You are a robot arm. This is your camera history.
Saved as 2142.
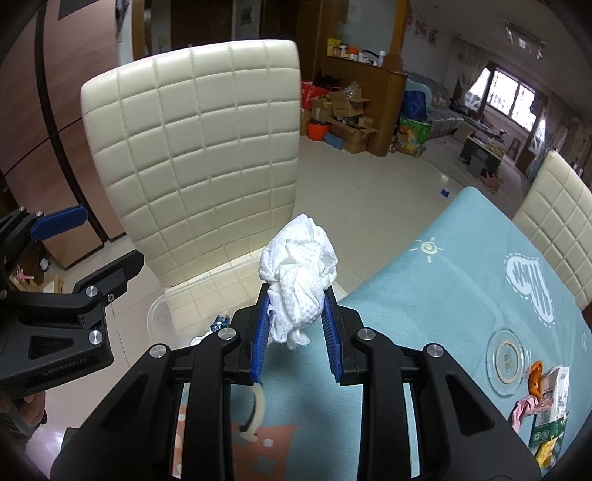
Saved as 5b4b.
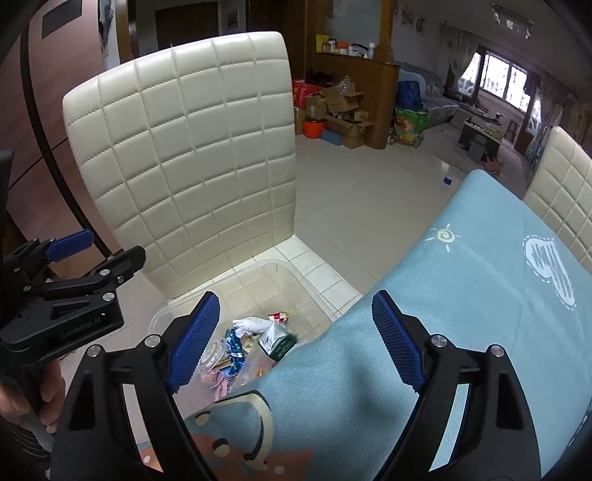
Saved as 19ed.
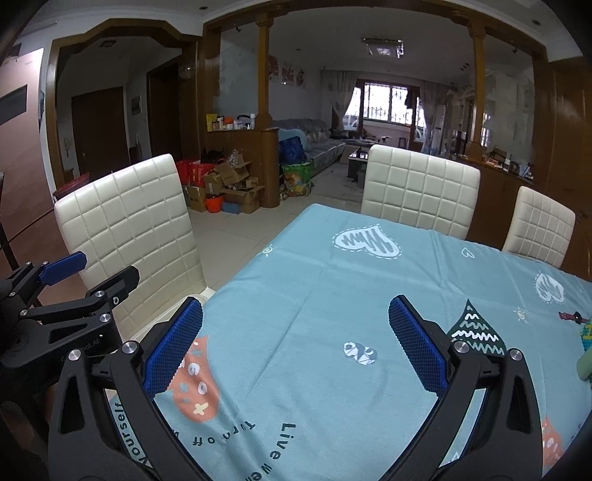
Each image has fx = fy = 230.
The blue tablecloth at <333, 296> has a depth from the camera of 38.6 cm.
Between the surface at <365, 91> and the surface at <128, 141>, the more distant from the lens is the surface at <365, 91>.
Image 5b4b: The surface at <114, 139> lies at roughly 23.1 cm from the camera.
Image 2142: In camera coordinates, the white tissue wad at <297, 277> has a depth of 11.4 cm.
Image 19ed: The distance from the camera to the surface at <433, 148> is 441.6 cm.
